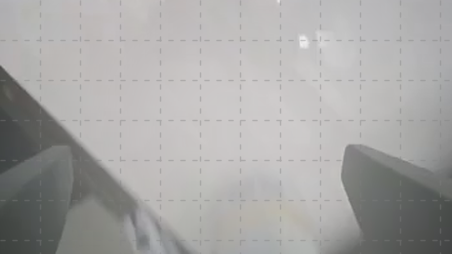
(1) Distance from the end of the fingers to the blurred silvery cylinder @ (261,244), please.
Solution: Approx. 117 millimetres
